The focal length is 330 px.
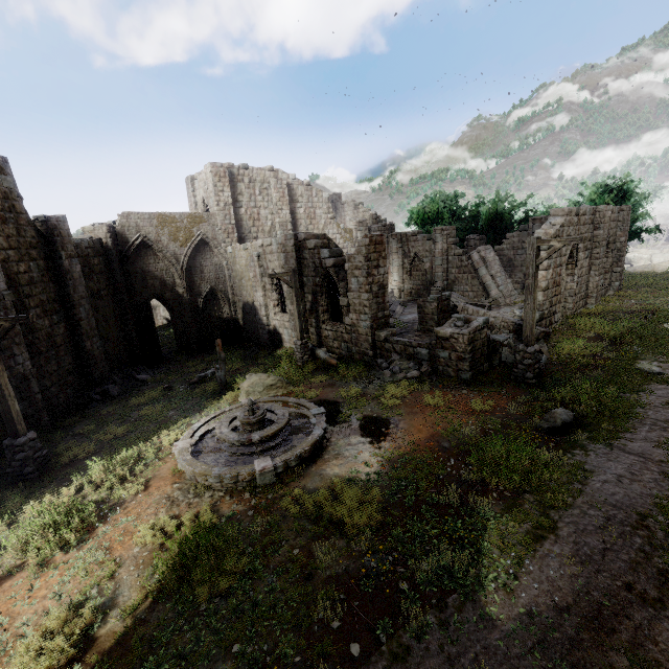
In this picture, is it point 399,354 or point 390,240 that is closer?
point 399,354

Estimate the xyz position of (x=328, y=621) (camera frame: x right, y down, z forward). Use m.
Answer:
(-0.08, 4.12, 4.81)

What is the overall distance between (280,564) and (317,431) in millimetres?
3704

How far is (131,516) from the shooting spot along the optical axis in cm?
734

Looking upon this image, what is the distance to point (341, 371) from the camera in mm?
13914

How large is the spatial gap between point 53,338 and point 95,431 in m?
5.43

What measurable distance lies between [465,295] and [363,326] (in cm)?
1501

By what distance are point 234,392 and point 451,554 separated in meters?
10.3

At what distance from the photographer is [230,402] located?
1328cm

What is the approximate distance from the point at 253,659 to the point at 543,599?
4.09m

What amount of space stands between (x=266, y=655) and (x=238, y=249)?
23.0m

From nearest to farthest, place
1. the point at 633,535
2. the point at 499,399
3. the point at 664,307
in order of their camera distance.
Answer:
the point at 633,535 < the point at 499,399 < the point at 664,307

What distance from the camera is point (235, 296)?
87.1 ft

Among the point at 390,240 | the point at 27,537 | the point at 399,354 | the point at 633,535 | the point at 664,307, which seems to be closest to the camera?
the point at 633,535

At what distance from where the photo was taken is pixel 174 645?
476cm

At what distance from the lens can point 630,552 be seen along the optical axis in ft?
17.0

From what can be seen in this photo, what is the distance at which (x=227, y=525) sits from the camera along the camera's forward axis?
20.4 feet

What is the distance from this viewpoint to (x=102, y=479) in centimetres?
880

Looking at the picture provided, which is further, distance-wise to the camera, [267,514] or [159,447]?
[159,447]

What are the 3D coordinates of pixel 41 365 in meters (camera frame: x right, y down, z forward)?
(-12.15, 1.28, 13.86)

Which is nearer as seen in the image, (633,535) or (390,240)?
(633,535)

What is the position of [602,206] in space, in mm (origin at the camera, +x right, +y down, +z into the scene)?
(15167, -7244, 18922)

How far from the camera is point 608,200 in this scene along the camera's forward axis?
27812 mm
